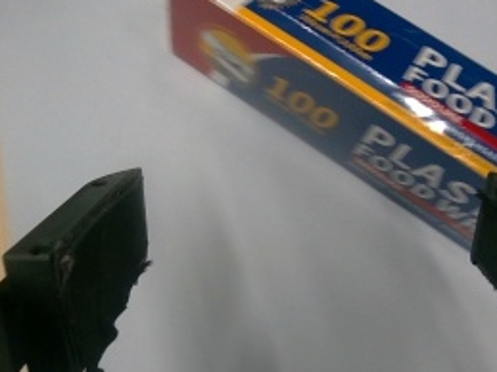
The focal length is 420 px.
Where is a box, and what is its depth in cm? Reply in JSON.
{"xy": [380, 94], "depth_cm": 16.9}
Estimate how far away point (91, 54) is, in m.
0.219
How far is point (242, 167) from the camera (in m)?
0.205
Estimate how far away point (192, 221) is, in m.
0.190
